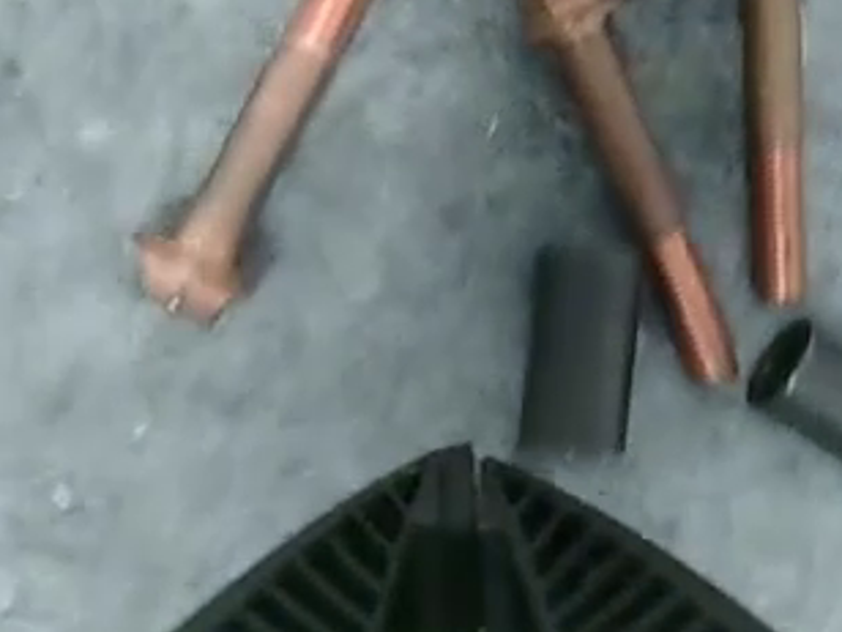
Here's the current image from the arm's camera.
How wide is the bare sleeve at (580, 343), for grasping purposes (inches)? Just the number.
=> 0.6
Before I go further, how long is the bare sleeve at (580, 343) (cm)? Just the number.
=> 3.2
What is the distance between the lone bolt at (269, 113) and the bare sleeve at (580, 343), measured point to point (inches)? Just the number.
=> 2.1
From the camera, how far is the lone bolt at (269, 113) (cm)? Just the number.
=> 17.0
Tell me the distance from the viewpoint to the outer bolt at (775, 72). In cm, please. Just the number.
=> 18.1
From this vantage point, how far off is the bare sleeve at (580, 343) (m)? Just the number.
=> 0.179
